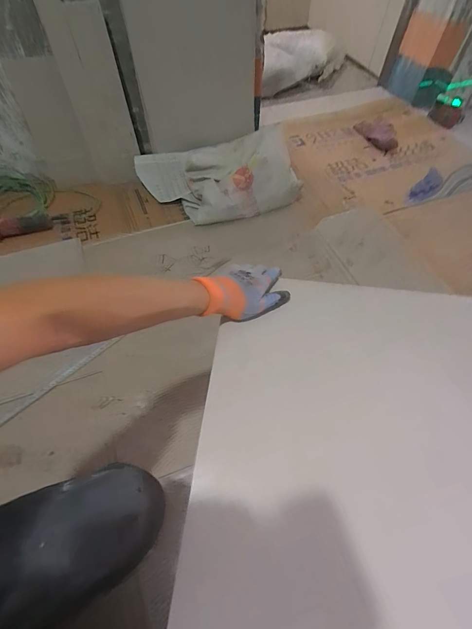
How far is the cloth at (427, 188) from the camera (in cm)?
126.6
